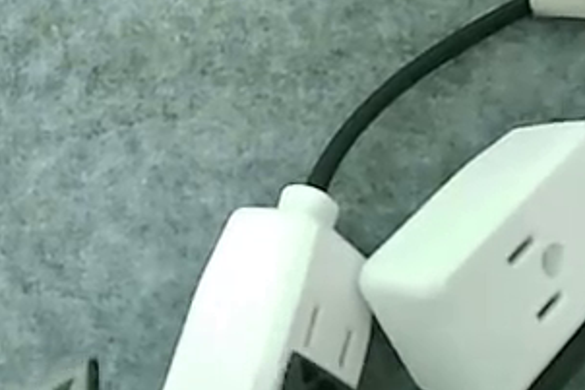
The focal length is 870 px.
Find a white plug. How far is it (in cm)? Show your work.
Position in the image: (483, 286)
Endpoints: (444, 186), (581, 323)
Size in pixels = √((581 - 444)² + (323 - 186)²) = 194 px
Actual size ≈ 3.4 cm
Depth = focal length · actual size / size in pixels = 870 · 3.4 / 194 = 15.2 cm
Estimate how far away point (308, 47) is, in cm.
18.7
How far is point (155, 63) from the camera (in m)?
0.186
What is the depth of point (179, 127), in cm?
18.3
